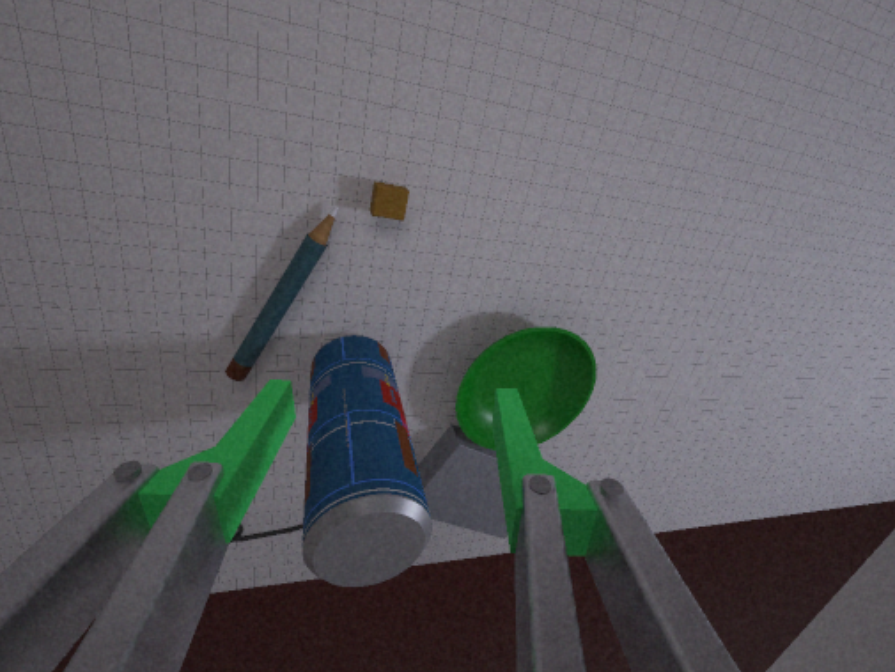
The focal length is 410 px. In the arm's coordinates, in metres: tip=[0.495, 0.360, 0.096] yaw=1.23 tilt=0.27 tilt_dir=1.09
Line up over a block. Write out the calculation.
Block: at (389, 201)
Going straight down, the gripper lands at: (358, 250)
Gap right in the image ≈ 0.017 m
Gap up in the image ≈ 0.033 m
Image right, in the arm's axes = (cos(yaw), sin(yaw)) = (cos(1.23), sin(1.23)) = (0.334, 0.942)
Image up, in the arm's axes = (-sin(yaw), cos(yaw)) = (-0.942, 0.334)
Move = gap right × image right + gap up × image up = 0.017 × (0.334, 0.942) + 0.033 × (-0.942, 0.334) = (-0.025, 0.027) m
New position = tip + move = (0.495, 0.360) + (-0.025, 0.027) = (0.470, 0.387) m
Length of the move = √((-0.025)² + 0.027²) = 0.037 m
Lined up before moving (within 0.02 m)? 0.037 ≥ 0.02, so no
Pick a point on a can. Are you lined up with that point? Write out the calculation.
Can: at (360, 470)
Going straight down, the gripper lands at: (358, 250)
Gap right in the image ≈ -0.011 m
Gap up in the image ≈ -0.055 m
Image right, in the arm's axes = (cos(yaw), sin(yaw)) = (cos(1.23), sin(1.23)) = (0.334, 0.942)
Image up, in the arm's axes = (-sin(yaw), cos(yaw)) = (-0.942, 0.334)
Move = gap right × image right + gap up × image up = -0.011 × (0.334, 0.942) + (-0.055) × (-0.942, 0.334) = (0.048, -0.029) m
New position = tip + move = (0.495, 0.360) + (0.048, -0.029) = (0.543, 0.331) m
Length of the move = √(0.048² + (-0.029)²) = 0.056 m
Lined up (within 0.02 m)? 0.056 ≥ 0.02, so no
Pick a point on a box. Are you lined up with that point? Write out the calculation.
Box: at (463, 484)
Going straight down, the gripper lands at: (358, 250)
Gap right in the image ≈ 0.069 m
Gap up in the image ≈ -0.192 m
Image right, in the arm's axes = (cos(yaw), sin(yaw)) = (cos(1.23), sin(1.23)) = (0.334, 0.942)
Image up, in the arm's axes = (-sin(yaw), cos(yaw)) = (-0.942, 0.334)
Move = gap right × image right + gap up × image up = 0.069 × (0.334, 0.942) + (-0.192) × (-0.942, 0.334) = (0.204, 0.001) m
New position = tip + move = (0.495, 0.360) + (0.204, 0.001) = (0.699, 0.361) m
Length of the move = √(0.204² + 0.001²) = 0.204 m
Lined up (within 0.02 m)? 0.204 ≥ 0.02, so no
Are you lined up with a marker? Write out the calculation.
Marker: at (280, 298)
Going straight down, the gripper lands at: (358, 250)
Gap right in the image ≈ -0.046 m
Gap up in the image ≈ -0.022 m
Image right, in the arm's axes = (cos(yaw), sin(yaw)) = (cos(1.23), sin(1.23)) = (0.334, 0.942)
Image up, in the arm's axes = (-sin(yaw), cos(yaw)) = (-0.942, 0.334)
Move = gap right × image right + gap up × image up = -0.046 × (0.334, 0.942) + (-0.022) × (-0.942, 0.334) = (0.005, -0.051) m
New position = tip + move = (0.495, 0.360) + (0.005, -0.051) = (0.500, 0.309) m
Length of the move = √(0.005² + (-0.051)²) = 0.051 m
Lined up (within 0.02 m)? 0.051 ≥ 0.02, so no
